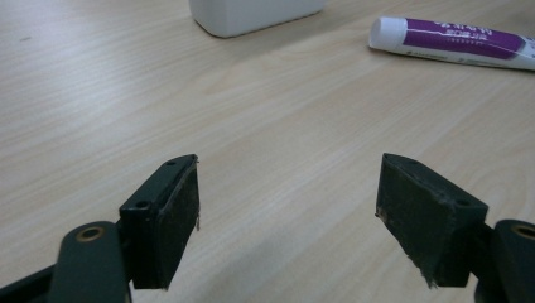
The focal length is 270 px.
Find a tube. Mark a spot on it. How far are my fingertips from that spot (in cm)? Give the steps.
Where the fingertips would meet: pixel (290, 169), depth ~ 11.4 cm
Tube: pixel (463, 41), depth ~ 24.4 cm
Ahead = object depth - fingertip depth = 24.4 - 11.4 = 13.0 cm
Right of the fingertips ~ 16.7 cm
Down from the fingertips ~ -10.7 cm
Total distance = sqrt(ahead**2 + right**2 + down**2) = sqrt(13.0**2 + 16.7**2 + (-10.7)**2) = 23.7 cm
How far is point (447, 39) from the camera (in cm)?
24.3
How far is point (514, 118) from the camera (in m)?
0.223
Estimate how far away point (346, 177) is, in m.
0.174
